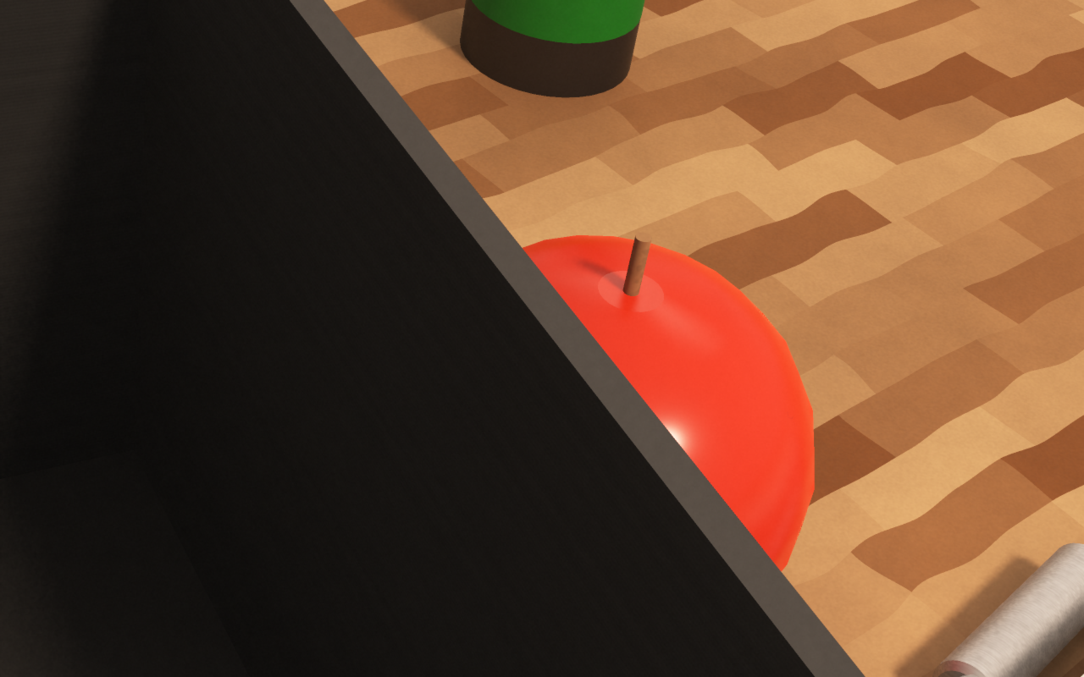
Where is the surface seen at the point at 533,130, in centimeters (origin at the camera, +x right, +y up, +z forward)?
(-0.2, 4.8, 44.7)

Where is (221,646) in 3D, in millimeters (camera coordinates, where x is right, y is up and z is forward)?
(-51, -49, 306)

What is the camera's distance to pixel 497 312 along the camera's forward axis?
0.20m

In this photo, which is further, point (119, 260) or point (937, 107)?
point (937, 107)

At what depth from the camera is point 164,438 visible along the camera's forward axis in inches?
12.57

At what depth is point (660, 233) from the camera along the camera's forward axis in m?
0.42

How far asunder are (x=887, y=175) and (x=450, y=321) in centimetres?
26.4

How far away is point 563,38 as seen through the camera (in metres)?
0.45

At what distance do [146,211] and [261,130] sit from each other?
59 mm

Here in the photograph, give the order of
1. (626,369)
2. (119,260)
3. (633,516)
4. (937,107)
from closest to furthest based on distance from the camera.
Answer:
(633,516) → (626,369) → (119,260) → (937,107)

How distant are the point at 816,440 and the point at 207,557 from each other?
12.6 cm

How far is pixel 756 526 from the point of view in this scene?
0.942 ft

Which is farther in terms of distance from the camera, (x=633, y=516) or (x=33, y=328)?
(x=33, y=328)

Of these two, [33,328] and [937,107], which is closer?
[33,328]

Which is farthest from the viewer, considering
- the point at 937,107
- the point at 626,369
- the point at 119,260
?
the point at 937,107

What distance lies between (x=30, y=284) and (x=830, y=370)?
166 mm

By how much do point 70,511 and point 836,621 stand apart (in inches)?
5.24

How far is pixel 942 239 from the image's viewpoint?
1.436ft

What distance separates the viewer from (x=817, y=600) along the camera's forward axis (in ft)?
1.11

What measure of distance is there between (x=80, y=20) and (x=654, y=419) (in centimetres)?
13.5

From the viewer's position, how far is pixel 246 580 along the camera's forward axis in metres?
0.29

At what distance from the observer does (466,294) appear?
206 millimetres

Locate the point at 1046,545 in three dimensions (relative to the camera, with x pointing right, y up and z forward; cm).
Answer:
(9.5, -3.9, 36.1)
